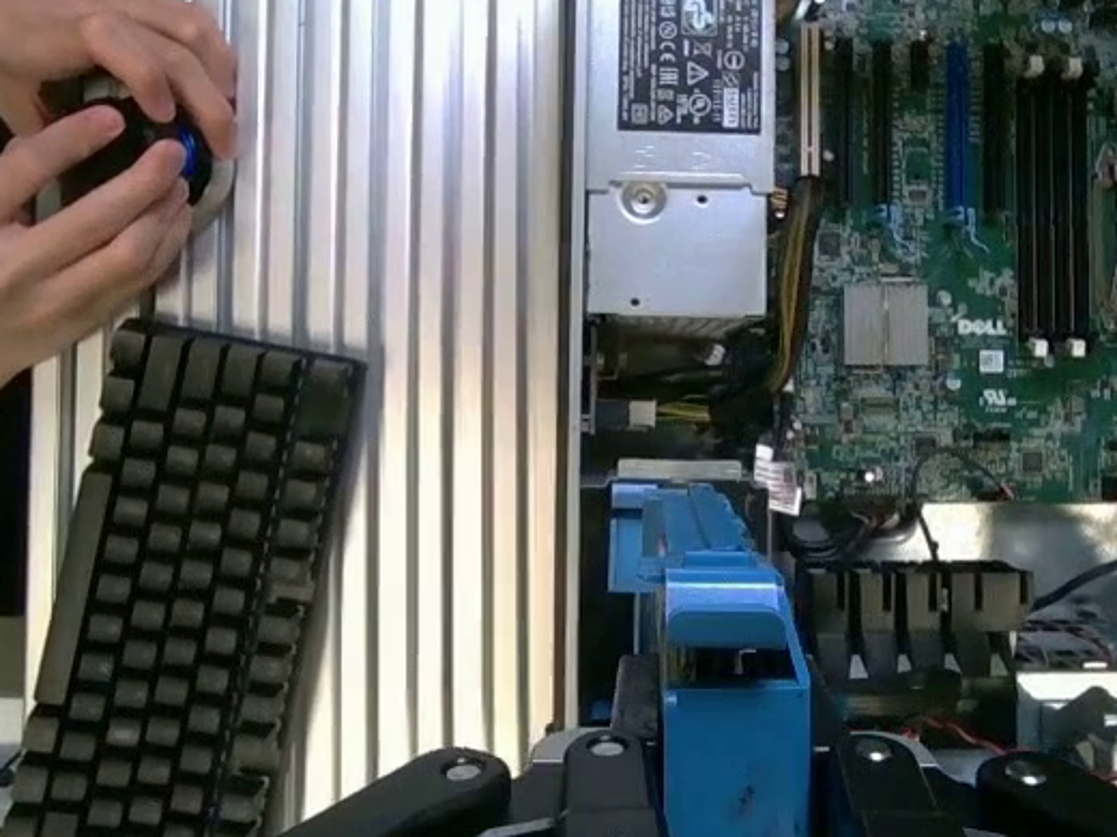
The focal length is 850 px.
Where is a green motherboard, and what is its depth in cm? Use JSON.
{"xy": [1070, 290], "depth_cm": 44.5}
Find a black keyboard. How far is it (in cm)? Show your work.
Location: (211, 483)
Opposite edges: (59, 582), (300, 636)
Span in pixels = sqrt((300 - 59)**2 + (636 - 582)**2) = 247 px
Physical span ~ 11.9 cm
Distance = focal length * physical span / span in pixels = 850 * 11.9 / 247 = 41.0 cm
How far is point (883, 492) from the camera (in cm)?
43.9
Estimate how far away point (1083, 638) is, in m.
0.402
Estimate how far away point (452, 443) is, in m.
0.455
